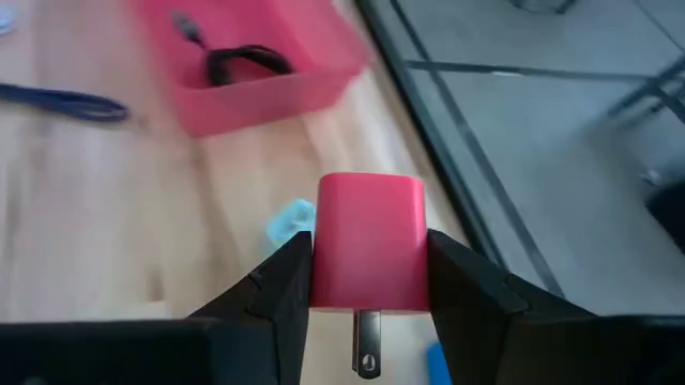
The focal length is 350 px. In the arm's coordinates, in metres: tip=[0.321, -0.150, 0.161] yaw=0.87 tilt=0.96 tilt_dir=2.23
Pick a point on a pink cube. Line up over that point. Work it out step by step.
Pink cube: at (368, 241)
Spot straight below the gripper: (375, 252)
Gap right in the image ~ -0.008 m
Gap up in the image ~ -0.003 m
Image right, in the arm's axes = (cos(yaw), sin(yaw)) = (cos(0.87), sin(0.87)) = (0.645, 0.764)
Image up, in the arm's axes = (-sin(yaw), cos(yaw)) = (-0.764, 0.645)
Move = gap right * image right + gap up * image up = -0.008 * (0.645, 0.764) + (-0.003) * (-0.764, 0.645) = (-0.003, -0.008) m
New position = tip + move = (0.321, -0.150) + (-0.003, -0.008) = (0.318, -0.158) m
Length of the move = sqrt((-0.003)**2 + (-0.008)**2) = 0.009 m
Already lined up (within 0.02 m)? 0.009 < 0.02, so yes
